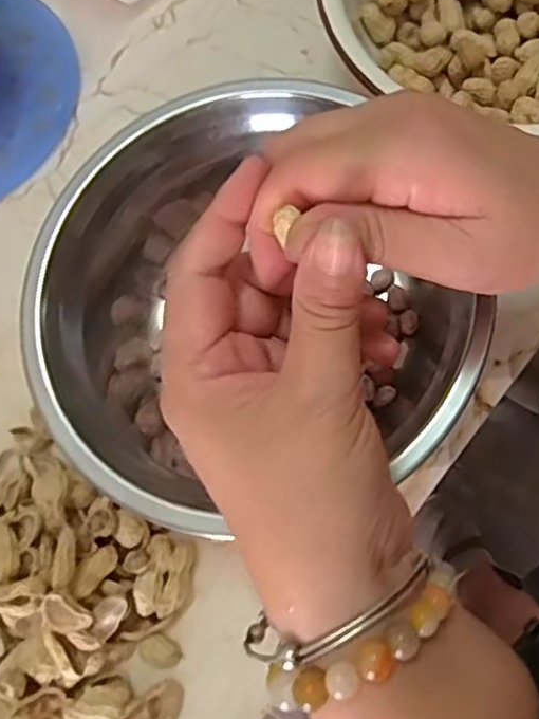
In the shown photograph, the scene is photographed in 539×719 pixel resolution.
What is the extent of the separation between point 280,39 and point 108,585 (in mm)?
295

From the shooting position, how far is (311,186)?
20.5 centimetres

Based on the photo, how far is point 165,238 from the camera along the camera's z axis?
38.3cm

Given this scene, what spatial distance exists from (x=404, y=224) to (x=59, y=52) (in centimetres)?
29.8

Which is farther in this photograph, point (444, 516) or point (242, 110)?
point (444, 516)

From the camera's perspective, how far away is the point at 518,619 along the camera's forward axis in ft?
2.108

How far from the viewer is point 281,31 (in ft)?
1.282

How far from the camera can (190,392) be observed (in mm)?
216

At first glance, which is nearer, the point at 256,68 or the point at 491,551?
the point at 256,68

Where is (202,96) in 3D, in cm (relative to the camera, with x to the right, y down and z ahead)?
(-3.0, -12.1, 31.5)

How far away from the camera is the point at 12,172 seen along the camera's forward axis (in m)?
0.402

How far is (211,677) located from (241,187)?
0.222m

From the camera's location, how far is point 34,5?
1.375ft

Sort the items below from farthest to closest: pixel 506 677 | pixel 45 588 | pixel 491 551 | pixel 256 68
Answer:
pixel 491 551
pixel 256 68
pixel 45 588
pixel 506 677

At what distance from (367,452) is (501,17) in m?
0.260

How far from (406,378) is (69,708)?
20.0cm

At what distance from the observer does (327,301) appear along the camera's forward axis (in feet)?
0.655

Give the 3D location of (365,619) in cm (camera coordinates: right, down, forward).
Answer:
(2.8, 7.2, 20.7)

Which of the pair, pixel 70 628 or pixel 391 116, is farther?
pixel 70 628

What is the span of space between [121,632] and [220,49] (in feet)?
0.994

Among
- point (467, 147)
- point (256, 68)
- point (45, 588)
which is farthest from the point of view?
point (256, 68)

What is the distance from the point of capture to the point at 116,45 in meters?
0.408

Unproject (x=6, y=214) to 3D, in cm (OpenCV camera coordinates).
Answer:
(-13.9, -8.1, 39.8)
